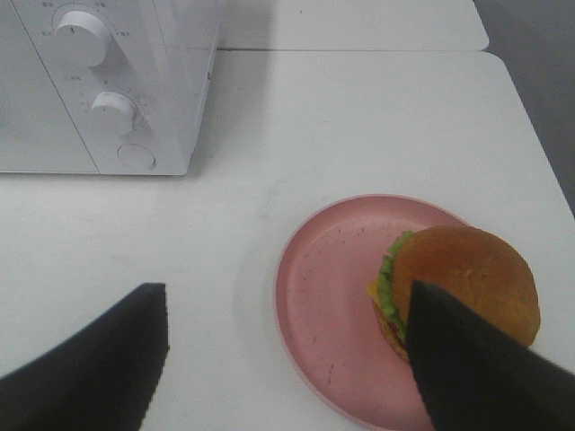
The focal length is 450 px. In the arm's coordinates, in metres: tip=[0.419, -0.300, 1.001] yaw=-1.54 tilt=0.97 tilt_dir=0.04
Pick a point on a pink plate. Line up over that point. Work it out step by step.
Pink plate: pixel (328, 287)
Going straight down, the gripper lands: below the picture
Error right in the picture: about 0.042 m
Error up in the picture: about 0.122 m
Picture right, in the arm's axes = (cos(yaw), sin(yaw)) = (cos(-1.54), sin(-1.54)) = (0.031, -1.000)
Picture up, in the arm's axes = (-sin(yaw), cos(yaw)) = (1.000, 0.031)
Move = error right * picture right + error up * picture up = 0.042 * (0.031, -1.000) + 0.122 * (1.000, 0.031) = (0.123, -0.038) m
Target = tip + move = (0.419, -0.300) + (0.123, -0.038) = (0.542, -0.338) m
Distance to move = sqrt(0.123^2 + (-0.038)^2) = 0.129 m
Lined up before the move (within 0.02 m)? 0.129 >= 0.02, so no
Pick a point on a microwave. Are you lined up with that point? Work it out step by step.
Microwave: pixel (135, 99)
Going straight down, the gripper lands: below the picture
Error right in the picture: about -0.129 m
Error up in the picture: about 0.253 m
Picture right, in the arm's axes = (cos(yaw), sin(yaw)) = (cos(-1.54), sin(-1.54)) = (0.031, -1.000)
Picture up, in the arm's axes = (-sin(yaw), cos(yaw)) = (1.000, 0.031)
Move = error right * picture right + error up * picture up = -0.129 * (0.031, -1.000) + 0.253 * (1.000, 0.031) = (0.249, 0.137) m
Target = tip + move = (0.419, -0.300) + (0.249, 0.137) = (0.668, -0.163) m
Distance to move = sqrt(0.249^2 + 0.137^2) = 0.284 m
Lined up (within 0.02 m)? 0.284 >= 0.02, so no
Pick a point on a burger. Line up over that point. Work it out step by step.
Burger: pixel (463, 269)
Going straight down, the gripper lands: below the picture
Error right in the picture: about 0.122 m
Error up in the picture: about 0.090 m
Picture right, in the arm's axes = (cos(yaw), sin(yaw)) = (cos(-1.54), sin(-1.54)) = (0.031, -1.000)
Picture up, in the arm's axes = (-sin(yaw), cos(yaw)) = (1.000, 0.031)
Move = error right * picture right + error up * picture up = 0.122 * (0.031, -1.000) + 0.090 * (1.000, 0.031) = (0.094, -0.119) m
Target = tip + move = (0.419, -0.300) + (0.094, -0.119) = (0.513, -0.419) m
Distance to move = sqrt(0.094^2 + (-0.119)^2) = 0.152 m
Lined up before the move (within 0.02 m)? 0.152 >= 0.02, so no
